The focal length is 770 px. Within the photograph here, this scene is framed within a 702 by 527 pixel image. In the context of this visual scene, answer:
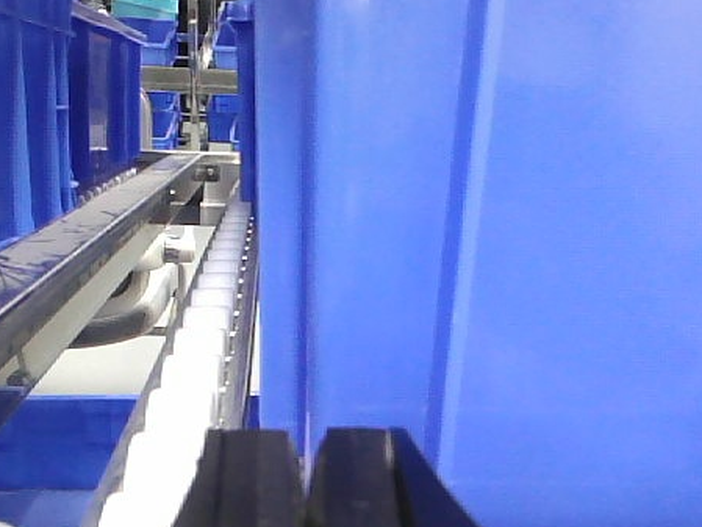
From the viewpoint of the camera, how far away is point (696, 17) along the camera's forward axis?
16.4cm

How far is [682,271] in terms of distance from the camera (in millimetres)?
184

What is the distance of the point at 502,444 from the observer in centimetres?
20.1

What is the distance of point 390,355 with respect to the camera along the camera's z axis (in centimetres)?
19.7

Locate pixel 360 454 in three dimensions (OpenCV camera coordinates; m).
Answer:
(0.001, 0.026, 0.104)

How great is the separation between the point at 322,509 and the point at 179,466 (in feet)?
0.529

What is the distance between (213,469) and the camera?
97 millimetres

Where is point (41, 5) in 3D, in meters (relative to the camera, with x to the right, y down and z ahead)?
(-0.186, -0.155, 0.459)

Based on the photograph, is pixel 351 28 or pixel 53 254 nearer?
pixel 351 28

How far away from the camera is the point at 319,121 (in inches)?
6.93

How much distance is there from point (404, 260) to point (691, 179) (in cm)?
6.6

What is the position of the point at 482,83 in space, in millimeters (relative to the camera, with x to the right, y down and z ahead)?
(28, -38, 167)

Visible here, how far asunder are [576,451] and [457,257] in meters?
0.062

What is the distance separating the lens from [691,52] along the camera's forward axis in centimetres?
16.6

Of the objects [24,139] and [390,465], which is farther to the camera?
[24,139]

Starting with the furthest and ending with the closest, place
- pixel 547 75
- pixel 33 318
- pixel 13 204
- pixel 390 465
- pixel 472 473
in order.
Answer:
pixel 13 204 → pixel 33 318 → pixel 472 473 → pixel 547 75 → pixel 390 465

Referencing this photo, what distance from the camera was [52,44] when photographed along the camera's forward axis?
484 mm

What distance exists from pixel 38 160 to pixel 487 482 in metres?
0.368

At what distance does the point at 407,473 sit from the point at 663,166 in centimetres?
11.0

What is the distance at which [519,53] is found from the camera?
166 millimetres

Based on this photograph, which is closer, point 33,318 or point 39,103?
point 33,318

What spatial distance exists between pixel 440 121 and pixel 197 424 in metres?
0.149

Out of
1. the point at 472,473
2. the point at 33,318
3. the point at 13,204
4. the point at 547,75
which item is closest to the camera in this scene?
the point at 547,75
